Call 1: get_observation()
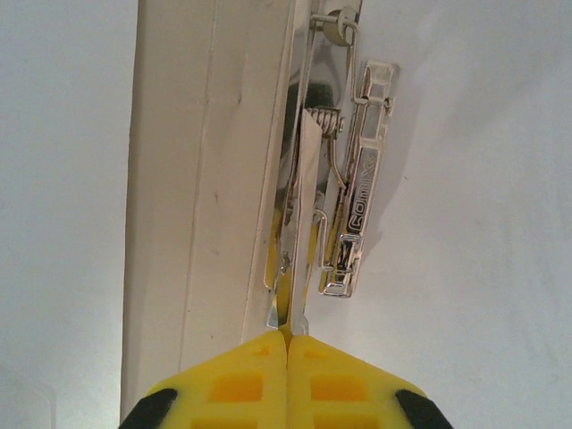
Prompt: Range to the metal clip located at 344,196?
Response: about 10.3 centimetres

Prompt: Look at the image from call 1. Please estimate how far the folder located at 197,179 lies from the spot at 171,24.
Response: about 4.2 centimetres

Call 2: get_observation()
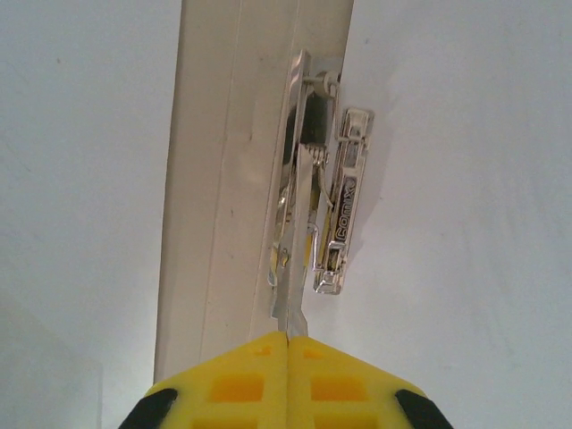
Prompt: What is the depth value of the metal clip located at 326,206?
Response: about 13.0 centimetres

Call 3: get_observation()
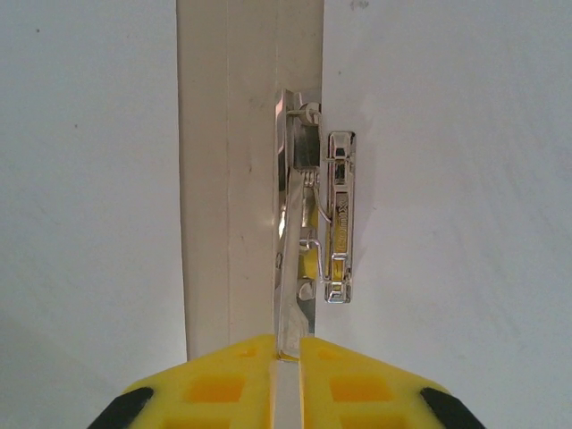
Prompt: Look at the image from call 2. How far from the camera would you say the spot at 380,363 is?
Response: about 14.3 centimetres

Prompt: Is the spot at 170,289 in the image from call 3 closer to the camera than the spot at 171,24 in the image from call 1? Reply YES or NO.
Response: NO

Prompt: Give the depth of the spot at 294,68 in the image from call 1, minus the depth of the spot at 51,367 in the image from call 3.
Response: -7.2 centimetres

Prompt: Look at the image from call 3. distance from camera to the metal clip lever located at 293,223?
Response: about 14.4 centimetres

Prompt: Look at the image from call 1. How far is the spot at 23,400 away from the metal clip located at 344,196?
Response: about 13.4 centimetres

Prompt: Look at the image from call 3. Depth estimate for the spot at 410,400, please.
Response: about 6.0 centimetres

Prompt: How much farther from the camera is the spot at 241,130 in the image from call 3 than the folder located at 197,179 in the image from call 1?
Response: 3.8 centimetres

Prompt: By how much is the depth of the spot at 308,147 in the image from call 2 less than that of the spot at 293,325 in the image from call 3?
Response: 2.6 centimetres

